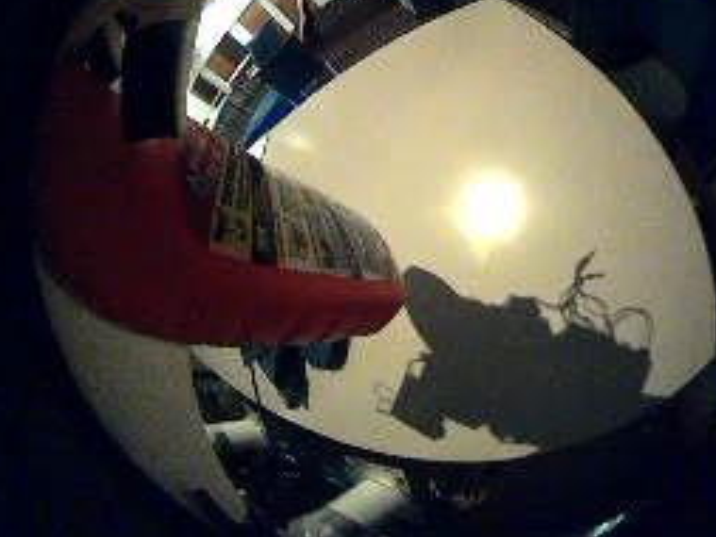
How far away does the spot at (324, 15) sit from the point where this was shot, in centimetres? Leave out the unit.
204.3

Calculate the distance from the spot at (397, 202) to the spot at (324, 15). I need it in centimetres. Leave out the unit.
460.6

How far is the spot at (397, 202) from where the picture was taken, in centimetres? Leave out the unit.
28.4

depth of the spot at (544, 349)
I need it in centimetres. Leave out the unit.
16.3

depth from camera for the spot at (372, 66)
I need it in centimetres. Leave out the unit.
36.3

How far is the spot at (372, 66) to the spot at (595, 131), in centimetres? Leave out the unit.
50.5

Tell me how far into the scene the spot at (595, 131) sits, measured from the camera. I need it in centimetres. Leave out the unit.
10.5

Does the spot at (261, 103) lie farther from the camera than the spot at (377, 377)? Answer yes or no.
yes

